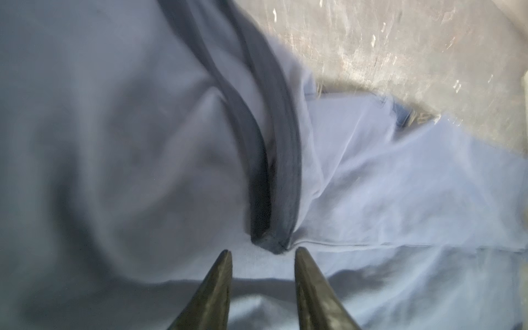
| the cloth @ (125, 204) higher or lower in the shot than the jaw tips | higher |
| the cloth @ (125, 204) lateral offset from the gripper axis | left by 81 millimeters |
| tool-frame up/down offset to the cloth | up by 17 millimeters |
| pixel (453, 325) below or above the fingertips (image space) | below |
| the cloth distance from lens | 109 millimeters |
